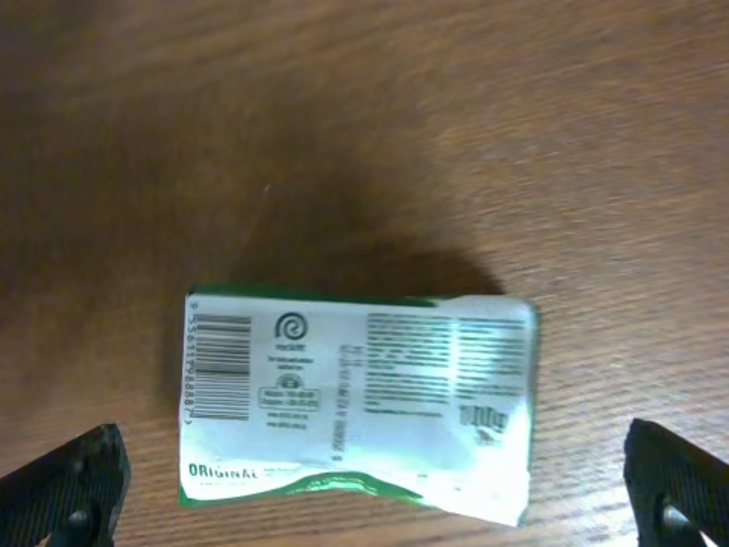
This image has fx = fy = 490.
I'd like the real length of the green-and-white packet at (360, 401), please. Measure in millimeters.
84mm
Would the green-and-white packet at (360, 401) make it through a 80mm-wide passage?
yep
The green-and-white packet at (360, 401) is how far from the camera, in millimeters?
118mm
